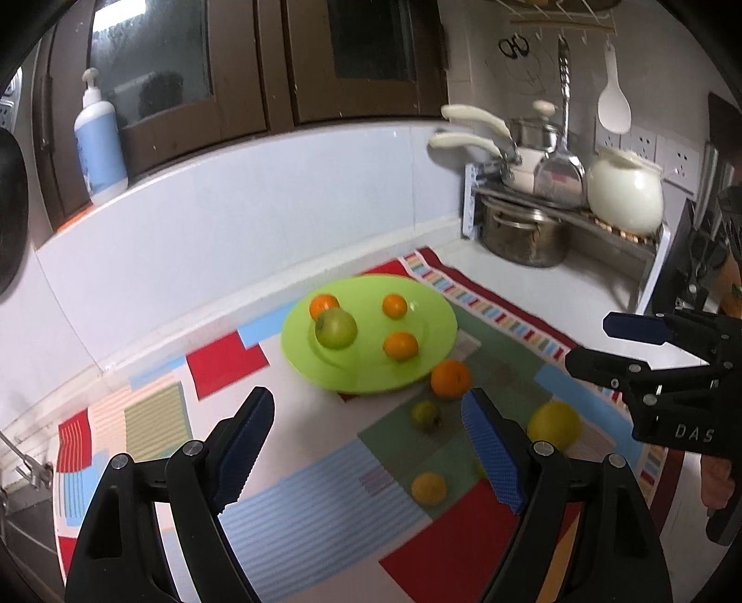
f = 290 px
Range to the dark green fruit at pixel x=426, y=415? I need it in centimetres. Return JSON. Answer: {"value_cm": 24.1}
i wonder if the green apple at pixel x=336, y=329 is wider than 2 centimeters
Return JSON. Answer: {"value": true}
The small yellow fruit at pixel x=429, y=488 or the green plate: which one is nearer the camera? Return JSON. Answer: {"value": "small yellow fruit"}
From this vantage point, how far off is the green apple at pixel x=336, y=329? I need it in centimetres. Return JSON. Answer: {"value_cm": 32.1}
